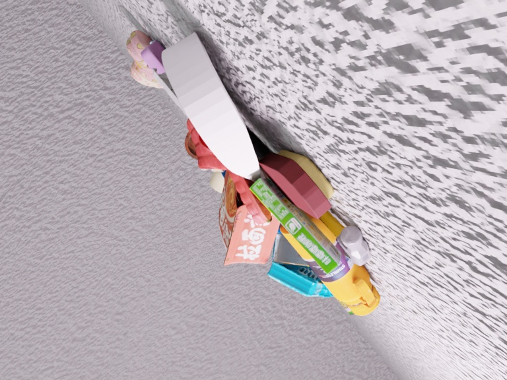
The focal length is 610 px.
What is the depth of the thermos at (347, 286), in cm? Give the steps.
Edge pixels: (312, 219), (379, 301)
Real size across the line of sight ≈ 18.6 cm
Apparent size = √((379 - 312)² + (301 - 219)²) = 106 px
Depth = focal length · real size / apparent size = 610 · 18.6 / 106 = 107.0 cm
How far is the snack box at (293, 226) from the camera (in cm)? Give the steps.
Edge pixels: (257, 179), (337, 267)
Real size across the line of sight ≈ 18.2 cm
Apparent size = √((337 - 257)² + (267 - 179)²) = 119 px
Depth = focal length · real size / apparent size = 610 · 18.2 / 119 = 93.3 cm
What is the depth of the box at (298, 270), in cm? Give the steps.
Edge pixels: (278, 234), (331, 297)
Real size across the line of sight ≈ 16.1 cm
Apparent size = √((331 - 278)² + (297 - 234)²) = 82 px
Depth = focal length · real size / apparent size = 610 · 16.1 / 82 = 119.8 cm
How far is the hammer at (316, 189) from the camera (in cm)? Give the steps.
Edge pixels: (248, 129), (364, 263)
Real size across the line of sight ≈ 28.2 cm
Apparent size = √((364 - 248)² + (263 - 129)²) = 177 px
Depth = focal length · real size / apparent size = 610 · 28.2 / 177 = 97.2 cm
